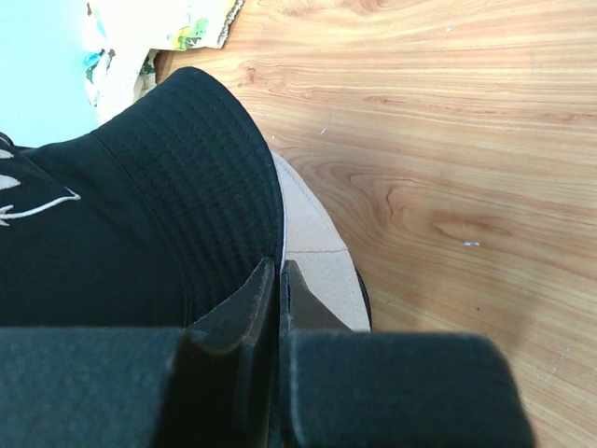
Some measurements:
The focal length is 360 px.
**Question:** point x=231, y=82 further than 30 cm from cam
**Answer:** Yes.

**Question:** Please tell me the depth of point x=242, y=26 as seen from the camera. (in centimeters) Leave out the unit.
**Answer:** 45.0

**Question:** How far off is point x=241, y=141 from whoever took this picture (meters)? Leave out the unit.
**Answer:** 0.185

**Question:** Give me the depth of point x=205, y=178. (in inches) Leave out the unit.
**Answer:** 7.4

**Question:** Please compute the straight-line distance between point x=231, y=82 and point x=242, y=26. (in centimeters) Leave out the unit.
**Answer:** 7.4

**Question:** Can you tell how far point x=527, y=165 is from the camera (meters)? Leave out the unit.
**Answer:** 0.221

